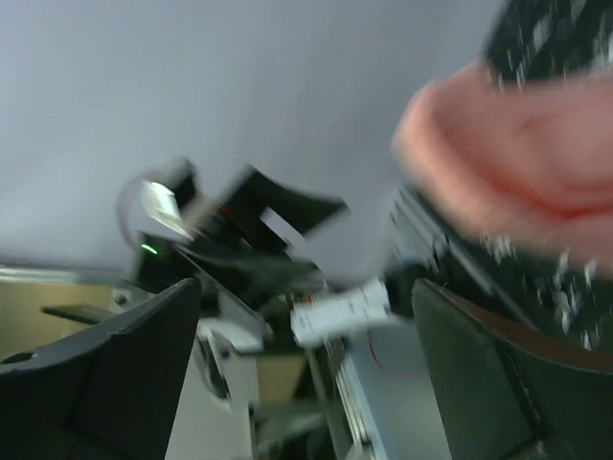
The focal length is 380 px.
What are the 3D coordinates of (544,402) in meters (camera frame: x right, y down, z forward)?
(0.042, 0.030, 0.067)

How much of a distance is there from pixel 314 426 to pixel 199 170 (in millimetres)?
1508

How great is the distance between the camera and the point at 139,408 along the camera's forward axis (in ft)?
0.311

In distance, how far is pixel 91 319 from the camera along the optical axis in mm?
606

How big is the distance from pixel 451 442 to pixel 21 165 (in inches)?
31.12

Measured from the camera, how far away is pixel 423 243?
761 millimetres

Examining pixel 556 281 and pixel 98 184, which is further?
pixel 98 184

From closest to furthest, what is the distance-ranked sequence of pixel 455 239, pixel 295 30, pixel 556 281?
pixel 556 281 → pixel 295 30 → pixel 455 239

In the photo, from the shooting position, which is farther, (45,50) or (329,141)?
(329,141)

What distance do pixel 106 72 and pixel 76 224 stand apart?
30.5 centimetres

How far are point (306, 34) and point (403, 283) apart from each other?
0.440 metres

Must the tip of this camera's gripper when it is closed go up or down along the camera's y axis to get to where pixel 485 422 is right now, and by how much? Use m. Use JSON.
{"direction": "down", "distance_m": 0.026}

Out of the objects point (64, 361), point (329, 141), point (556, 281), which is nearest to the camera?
point (64, 361)

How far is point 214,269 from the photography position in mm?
335

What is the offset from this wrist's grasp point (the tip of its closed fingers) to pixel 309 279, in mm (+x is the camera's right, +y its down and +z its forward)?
(1, 19, 173)

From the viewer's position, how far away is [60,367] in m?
0.065

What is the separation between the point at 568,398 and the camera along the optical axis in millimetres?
60

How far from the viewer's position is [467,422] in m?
0.099

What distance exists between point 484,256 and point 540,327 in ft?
0.470

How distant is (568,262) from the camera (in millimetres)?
468

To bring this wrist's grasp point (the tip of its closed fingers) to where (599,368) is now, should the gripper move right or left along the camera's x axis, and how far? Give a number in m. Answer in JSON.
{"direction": "right", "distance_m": 0.046}

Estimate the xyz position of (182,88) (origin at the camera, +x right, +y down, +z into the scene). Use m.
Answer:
(-0.218, -0.248, 0.636)

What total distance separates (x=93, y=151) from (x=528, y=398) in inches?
29.56

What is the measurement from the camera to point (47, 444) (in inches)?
2.57

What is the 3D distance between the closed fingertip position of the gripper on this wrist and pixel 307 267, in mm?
167

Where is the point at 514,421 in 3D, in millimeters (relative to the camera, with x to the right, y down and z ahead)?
(42, 38, 76)
